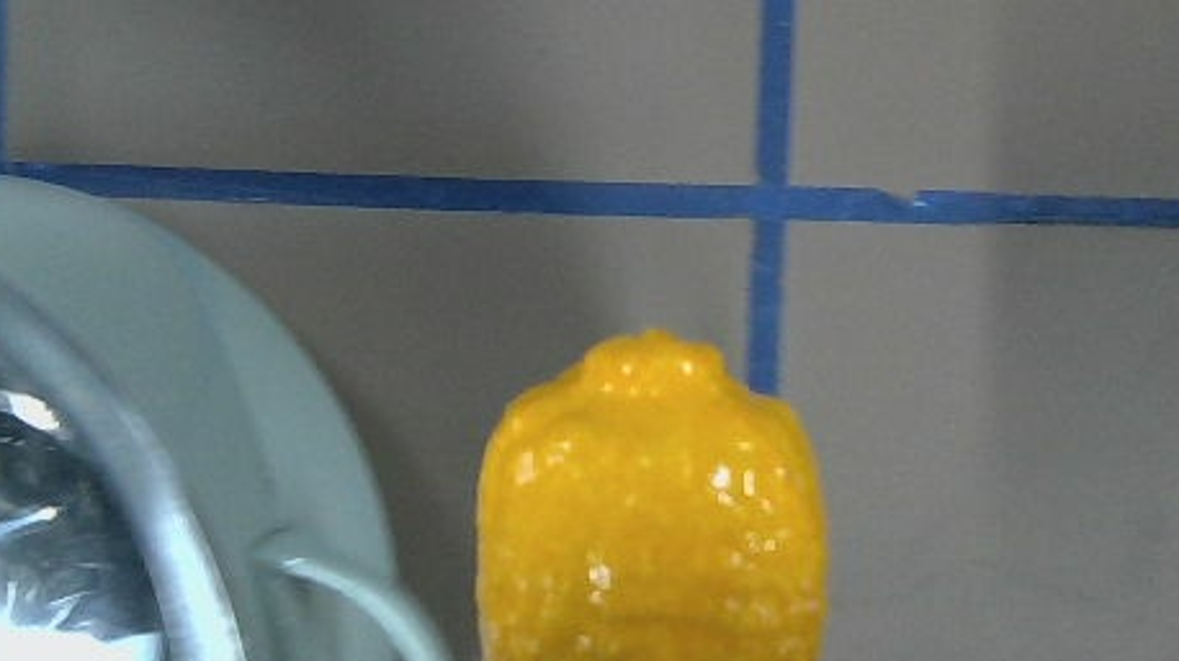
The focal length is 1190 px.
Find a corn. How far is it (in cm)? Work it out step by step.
Position in the image: (655, 559)
Edges: (482, 639), (819, 639)
Span in pixels = 819 - 482 = 337 px
Actual span ~ 4.0 cm
Distance from the camera = focal length * actual span / span in pixels = 1190 * 4.0 / 337 = 14.1 cm
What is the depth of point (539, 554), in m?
0.139
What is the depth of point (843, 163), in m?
0.343
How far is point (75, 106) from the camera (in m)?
0.365
